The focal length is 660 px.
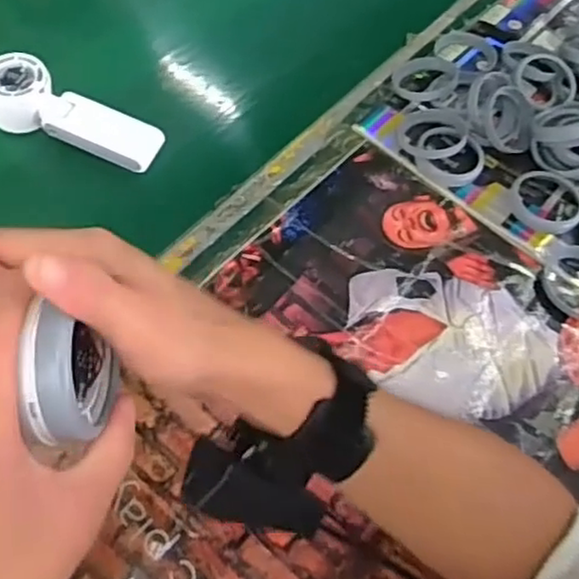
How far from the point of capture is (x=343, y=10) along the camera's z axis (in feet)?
6.051

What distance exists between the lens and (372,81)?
62.8 cm

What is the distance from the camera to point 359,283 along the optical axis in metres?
0.523

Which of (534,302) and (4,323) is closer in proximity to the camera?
(4,323)

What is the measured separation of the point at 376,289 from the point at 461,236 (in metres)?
0.091

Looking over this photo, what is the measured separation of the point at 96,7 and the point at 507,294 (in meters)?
1.948

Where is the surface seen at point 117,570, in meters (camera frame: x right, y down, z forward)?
(-0.105, 0.164, 0.428)

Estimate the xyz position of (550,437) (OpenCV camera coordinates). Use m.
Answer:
(0.174, 0.094, 0.488)

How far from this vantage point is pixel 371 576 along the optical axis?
0.438 m

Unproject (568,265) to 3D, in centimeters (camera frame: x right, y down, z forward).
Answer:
(21.9, -2.4, 54.8)

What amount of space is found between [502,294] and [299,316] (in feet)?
0.520

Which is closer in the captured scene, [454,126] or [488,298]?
[488,298]

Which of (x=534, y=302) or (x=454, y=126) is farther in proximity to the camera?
(x=454, y=126)

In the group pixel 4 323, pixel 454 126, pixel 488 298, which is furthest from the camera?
pixel 454 126

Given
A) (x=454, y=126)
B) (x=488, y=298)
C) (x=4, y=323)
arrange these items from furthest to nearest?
(x=454, y=126) > (x=488, y=298) > (x=4, y=323)

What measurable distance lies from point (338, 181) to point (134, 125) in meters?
0.188

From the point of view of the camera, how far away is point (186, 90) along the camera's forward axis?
7.041 feet

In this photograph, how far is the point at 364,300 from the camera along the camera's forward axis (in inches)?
20.44

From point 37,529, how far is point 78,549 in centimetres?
1.8

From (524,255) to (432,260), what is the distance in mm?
74

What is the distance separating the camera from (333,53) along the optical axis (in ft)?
6.297

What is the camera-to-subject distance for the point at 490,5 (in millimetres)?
682

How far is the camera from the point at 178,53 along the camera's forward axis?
2133 mm
